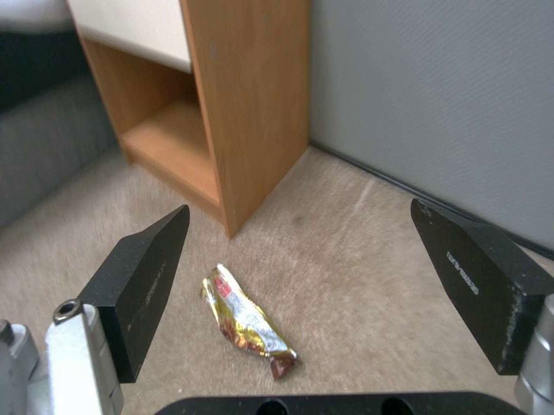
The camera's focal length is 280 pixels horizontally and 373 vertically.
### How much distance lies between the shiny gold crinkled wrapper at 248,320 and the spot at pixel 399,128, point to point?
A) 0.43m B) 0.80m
A

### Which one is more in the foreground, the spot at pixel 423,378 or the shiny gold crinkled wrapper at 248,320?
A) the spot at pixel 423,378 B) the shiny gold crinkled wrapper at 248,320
A

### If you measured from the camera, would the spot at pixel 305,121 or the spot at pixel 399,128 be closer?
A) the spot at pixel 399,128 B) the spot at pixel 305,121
A

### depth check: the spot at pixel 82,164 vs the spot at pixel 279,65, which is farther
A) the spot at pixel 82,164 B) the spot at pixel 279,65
A

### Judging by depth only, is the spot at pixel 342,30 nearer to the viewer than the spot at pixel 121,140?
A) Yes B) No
A

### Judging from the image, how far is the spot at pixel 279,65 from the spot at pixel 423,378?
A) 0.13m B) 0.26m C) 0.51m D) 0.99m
C

